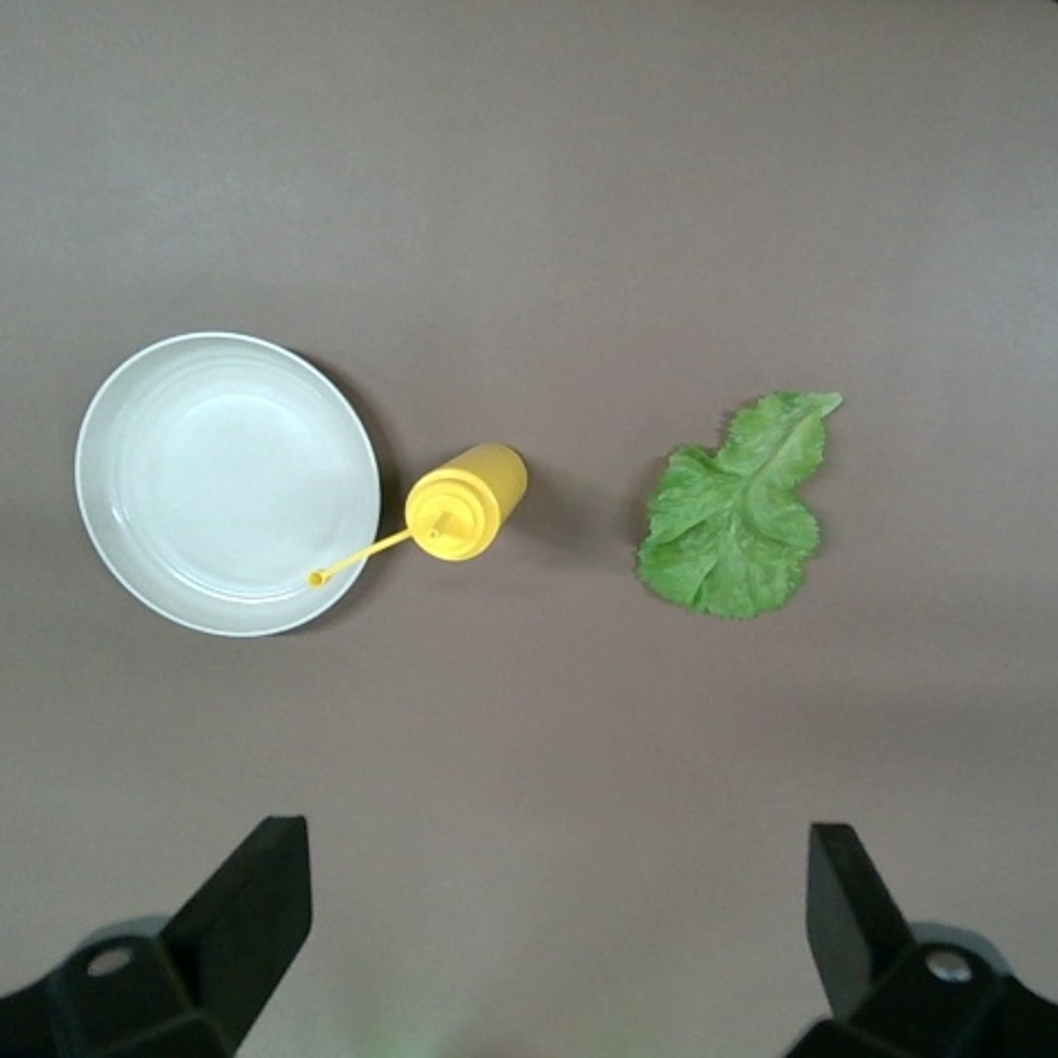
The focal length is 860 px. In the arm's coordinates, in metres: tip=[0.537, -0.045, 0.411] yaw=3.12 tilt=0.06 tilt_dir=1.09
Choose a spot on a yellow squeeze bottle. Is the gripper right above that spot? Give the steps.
Yellow squeeze bottle: at (463, 505)
Spot straight below the gripper: (616, 518)
Gap right in the picture: about -0.071 m
Gap up in the picture: about 0.029 m
Picture right, in the arm's axes = (cos(yaw), sin(yaw)) = (cos(3.12), sin(3.12)) = (-1.000, 0.022)
Picture up, in the arm's axes = (-sin(yaw), cos(yaw)) = (-0.022, -1.000)
Move = gap right * picture right + gap up * picture up = -0.071 * (-1.000, 0.022) + 0.029 * (-0.022, -1.000) = (0.070, -0.031) m
Goal = tip + move = (0.537, -0.045) + (0.070, -0.031) = (0.607, -0.076) m
Distance to move = sqrt(0.070^2 + (-0.031)^2) = 0.077 m
Lined up (within 0.02 m)? 0.077 >= 0.02, so no
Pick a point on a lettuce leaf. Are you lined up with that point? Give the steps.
Lettuce leaf: at (741, 505)
Spot straight below the gripper: (616, 518)
Gap right in the picture: about 0.083 m
Gap up in the picture: about 0.010 m
Picture right, in the arm's axes = (cos(yaw), sin(yaw)) = (cos(3.12), sin(3.12)) = (-1.000, 0.022)
Picture up, in the arm's axes = (-sin(yaw), cos(yaw)) = (-0.022, -1.000)
Move = gap right * picture right + gap up * picture up = 0.083 * (-1.000, 0.022) + 0.010 * (-0.022, -1.000) = (-0.083, -0.008) m
Goal = tip + move = (0.537, -0.045) + (-0.083, -0.008) = (0.454, -0.053) m
Distance to move = sqrt((-0.083)^2 + (-0.008)^2) = 0.083 m
Lined up (within 0.02 m)? 0.083 >= 0.02, so no
